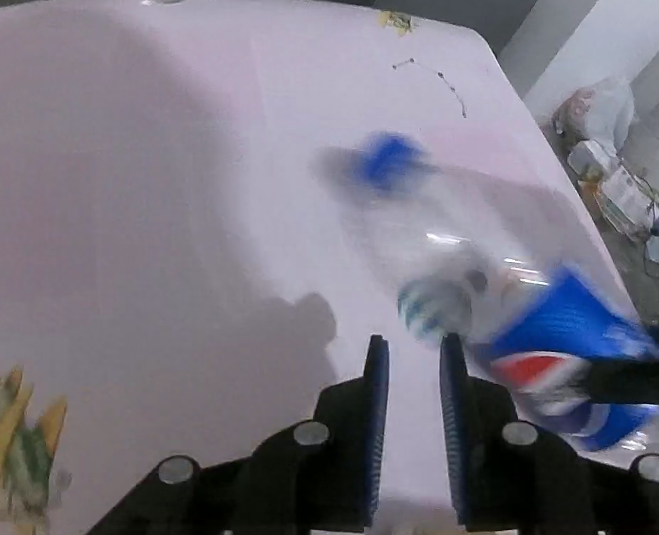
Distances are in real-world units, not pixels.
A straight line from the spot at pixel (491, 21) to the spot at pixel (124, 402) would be 1192mm long.
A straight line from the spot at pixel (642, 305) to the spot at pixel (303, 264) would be 1203mm long.
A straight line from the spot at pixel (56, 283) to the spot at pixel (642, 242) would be 1450mm long.
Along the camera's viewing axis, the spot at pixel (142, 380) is 149mm out.
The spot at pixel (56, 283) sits 155mm from the camera.
